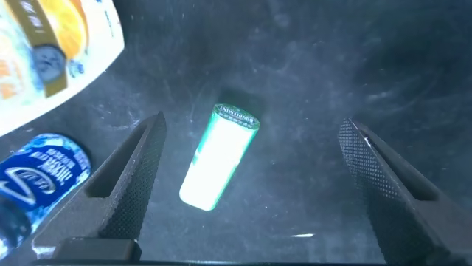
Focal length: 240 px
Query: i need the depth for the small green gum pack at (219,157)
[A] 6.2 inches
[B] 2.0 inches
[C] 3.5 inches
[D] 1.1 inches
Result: [A] 6.2 inches
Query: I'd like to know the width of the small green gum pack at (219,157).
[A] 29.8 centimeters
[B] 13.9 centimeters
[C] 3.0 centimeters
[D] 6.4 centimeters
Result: [C] 3.0 centimeters
